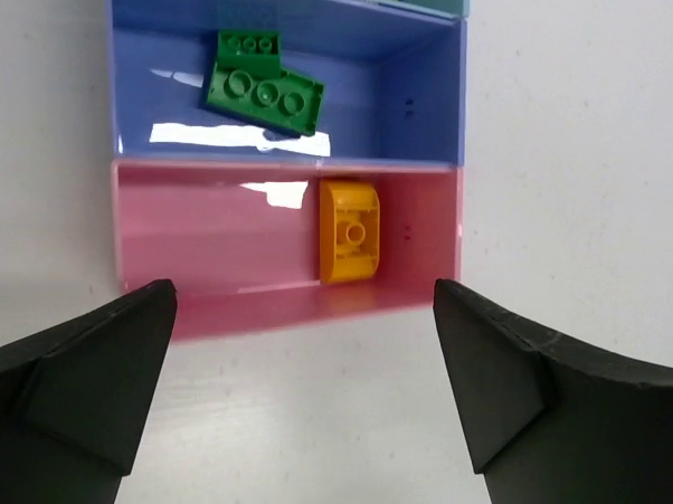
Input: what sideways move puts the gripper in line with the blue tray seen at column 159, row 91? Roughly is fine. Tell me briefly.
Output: Looks like 8 cm to the left.
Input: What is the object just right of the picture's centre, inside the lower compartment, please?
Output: An orange toy brick
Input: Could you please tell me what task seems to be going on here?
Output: Sorting toy bricks into trays
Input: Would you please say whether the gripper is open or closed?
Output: It is open
